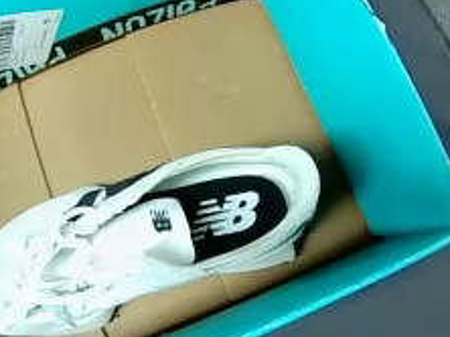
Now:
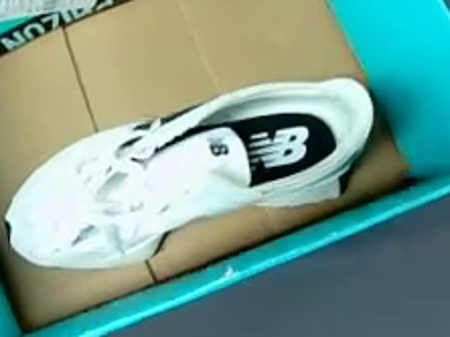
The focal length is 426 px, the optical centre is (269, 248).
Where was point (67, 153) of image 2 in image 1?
[19, 222]
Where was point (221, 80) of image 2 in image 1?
[172, 139]
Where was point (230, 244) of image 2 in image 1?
[186, 312]
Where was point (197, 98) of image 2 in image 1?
[145, 164]
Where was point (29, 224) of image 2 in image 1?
out of view
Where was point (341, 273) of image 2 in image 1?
[300, 334]
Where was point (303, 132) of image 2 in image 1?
[253, 198]
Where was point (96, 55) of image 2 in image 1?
[50, 113]
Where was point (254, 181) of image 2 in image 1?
[199, 257]
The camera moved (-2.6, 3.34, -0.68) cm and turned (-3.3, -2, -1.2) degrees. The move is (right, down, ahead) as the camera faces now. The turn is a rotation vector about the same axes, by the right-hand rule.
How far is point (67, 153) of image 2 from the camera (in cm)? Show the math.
Same point in image 1: (19, 222)
Lens distortion: too large to triangulate
Depth by eye ~ 30.0 cm
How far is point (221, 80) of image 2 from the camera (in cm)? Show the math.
Same point in image 1: (172, 139)
Lens distortion: too large to triangulate
Depth by eye ~ 36.6 cm
